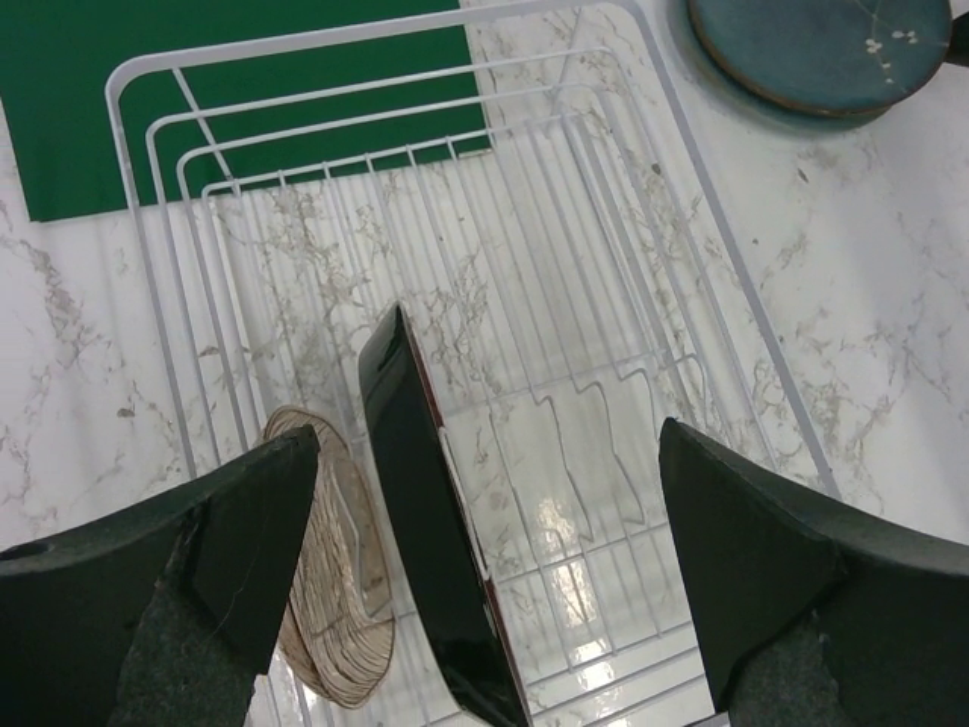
From the look of it, the green board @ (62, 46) is 385 mm from the camera.
For alignment with the green board, the direction of travel is left.
